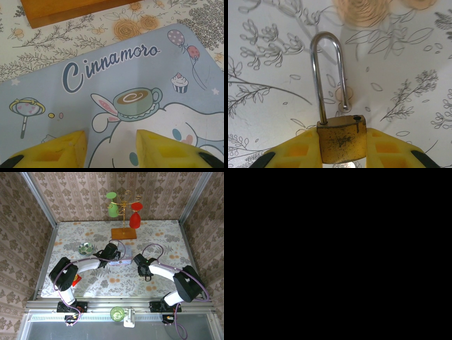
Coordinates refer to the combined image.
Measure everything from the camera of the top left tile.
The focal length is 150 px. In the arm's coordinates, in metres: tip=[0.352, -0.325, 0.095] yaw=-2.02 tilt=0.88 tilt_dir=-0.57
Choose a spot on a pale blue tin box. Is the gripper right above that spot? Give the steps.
Pale blue tin box: pixel (40, 90)
Going straight down, the gripper lands at: (101, 142)
Gap right in the picture: about -0.069 m
Gap up in the picture: about 0.054 m
Picture right, in the arm's axes = (cos(yaw), sin(yaw)) = (cos(-2.02), sin(-2.02)) = (-0.434, -0.901)
Picture up, in the arm's axes = (-sin(yaw), cos(yaw)) = (0.901, -0.434)
Move = gap right * picture right + gap up * picture up = -0.069 * (-0.434, -0.901) + 0.054 * (0.901, -0.434) = (0.079, 0.039) m
Target = tip + move = (0.352, -0.325) + (0.079, 0.039) = (0.431, -0.286) m
Length of the move = sqrt(0.079^2 + 0.039^2) = 0.088 m
Lined up (within 0.02 m)? 0.088 >= 0.02, so no
